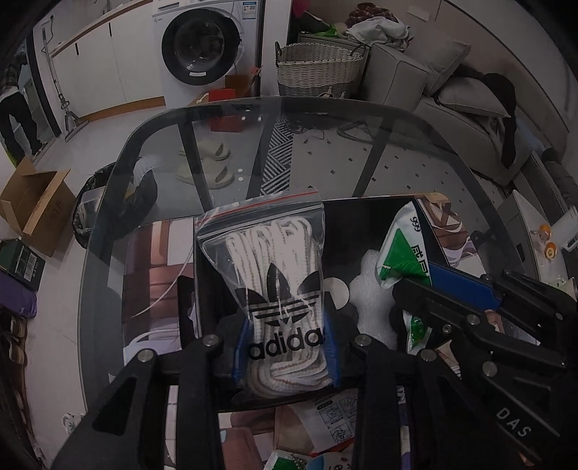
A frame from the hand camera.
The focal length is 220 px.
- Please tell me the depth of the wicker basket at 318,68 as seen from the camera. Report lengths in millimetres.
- 742 millimetres
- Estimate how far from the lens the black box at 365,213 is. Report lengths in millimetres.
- 168 millimetres
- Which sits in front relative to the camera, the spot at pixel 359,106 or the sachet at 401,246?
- the sachet at 401,246
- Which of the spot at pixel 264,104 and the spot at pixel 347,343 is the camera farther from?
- the spot at pixel 264,104
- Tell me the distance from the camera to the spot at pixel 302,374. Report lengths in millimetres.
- 87 millimetres
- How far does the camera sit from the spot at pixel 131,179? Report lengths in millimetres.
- 278 millimetres
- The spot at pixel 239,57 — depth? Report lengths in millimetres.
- 854 millimetres
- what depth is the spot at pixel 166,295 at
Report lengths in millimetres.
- 177 millimetres
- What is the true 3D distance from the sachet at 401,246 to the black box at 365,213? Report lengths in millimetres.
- 64 millimetres
